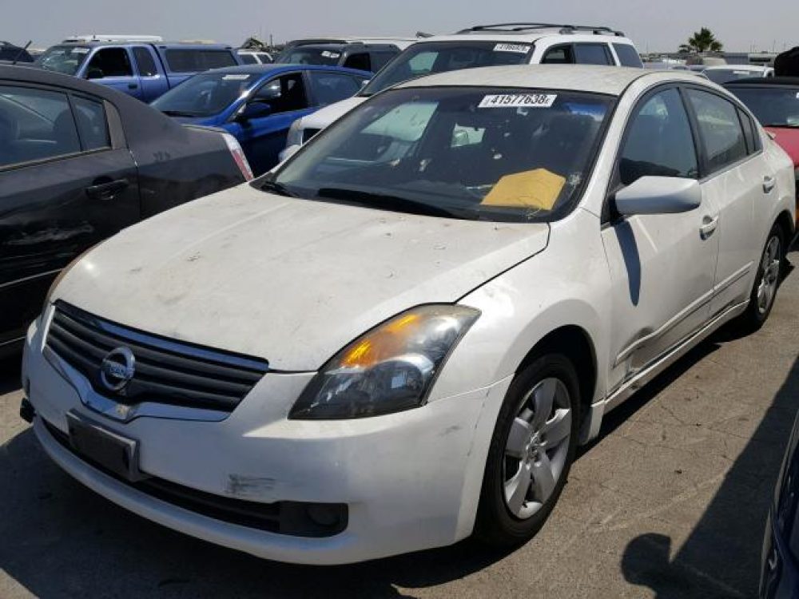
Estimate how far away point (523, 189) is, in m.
3.504
